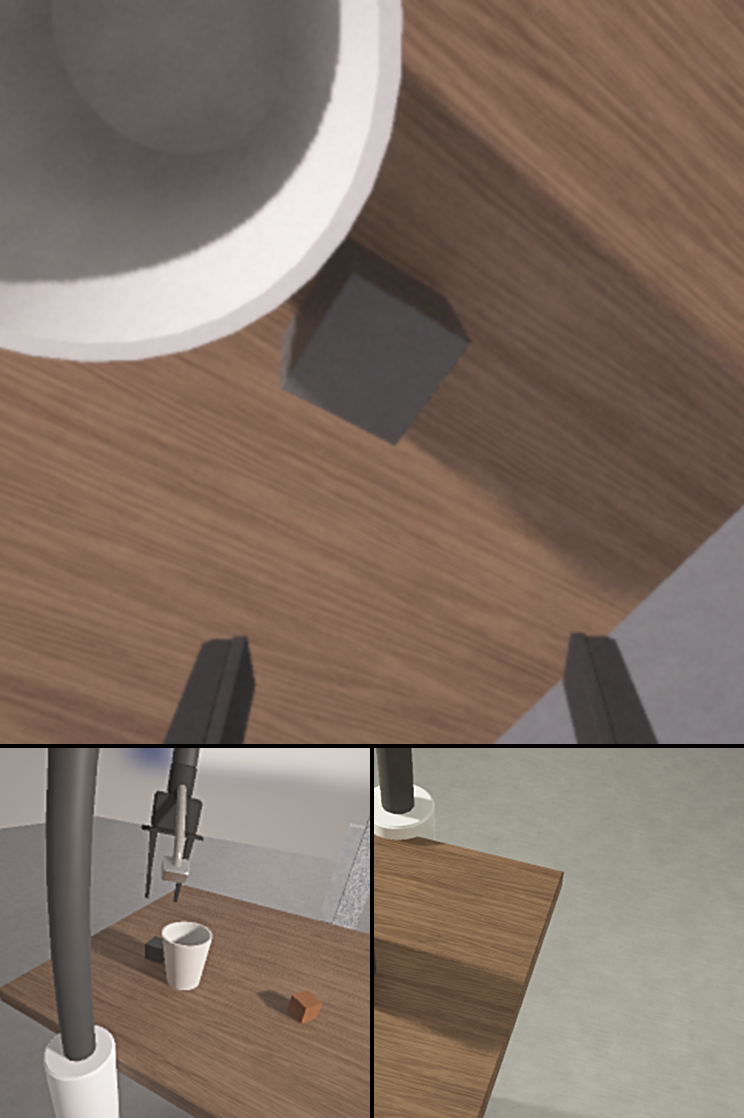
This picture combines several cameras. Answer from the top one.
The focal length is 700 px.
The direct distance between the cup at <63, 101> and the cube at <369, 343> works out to 4 inches.
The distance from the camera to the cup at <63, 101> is 7 inches.
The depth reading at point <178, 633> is 10 inches.
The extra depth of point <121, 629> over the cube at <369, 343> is 3 inches.
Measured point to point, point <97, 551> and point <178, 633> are 2 inches apart.
